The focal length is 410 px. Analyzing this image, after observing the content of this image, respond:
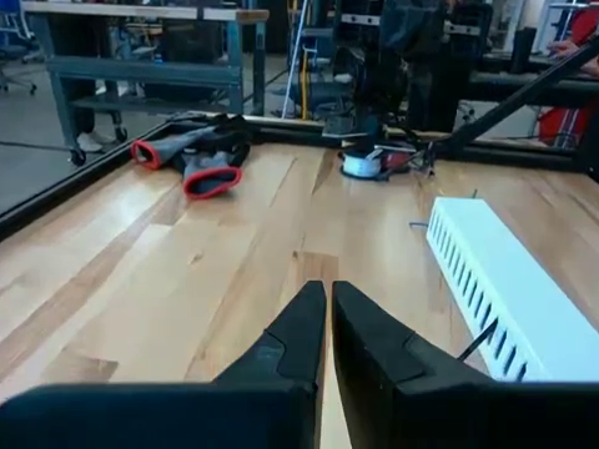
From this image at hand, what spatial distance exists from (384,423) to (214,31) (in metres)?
2.79

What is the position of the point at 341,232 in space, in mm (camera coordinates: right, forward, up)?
(44, 427, -9)

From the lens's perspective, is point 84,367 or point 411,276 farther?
point 411,276

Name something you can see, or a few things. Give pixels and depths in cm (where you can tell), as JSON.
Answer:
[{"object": "ziptie", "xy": [474, 337], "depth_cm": 31.0}, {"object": "channel", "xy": [512, 287]}]

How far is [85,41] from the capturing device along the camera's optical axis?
258.2 centimetres

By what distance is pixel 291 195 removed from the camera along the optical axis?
0.50m

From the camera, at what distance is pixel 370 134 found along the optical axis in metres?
0.68

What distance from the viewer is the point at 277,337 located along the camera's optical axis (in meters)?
0.07

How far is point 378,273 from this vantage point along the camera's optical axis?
14.60 inches

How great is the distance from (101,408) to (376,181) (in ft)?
1.78

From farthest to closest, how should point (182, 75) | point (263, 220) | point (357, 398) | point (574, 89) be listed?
point (182, 75) → point (574, 89) → point (263, 220) → point (357, 398)

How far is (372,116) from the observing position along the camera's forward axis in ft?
2.28

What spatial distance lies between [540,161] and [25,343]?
0.75 metres

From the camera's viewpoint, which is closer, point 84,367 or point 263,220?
point 84,367

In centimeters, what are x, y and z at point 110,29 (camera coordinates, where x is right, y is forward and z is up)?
(-121.5, 255.7, 125.4)

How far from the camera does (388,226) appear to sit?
446 millimetres

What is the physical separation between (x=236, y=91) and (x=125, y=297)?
7.436 ft

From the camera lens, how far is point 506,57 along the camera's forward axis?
1157 mm
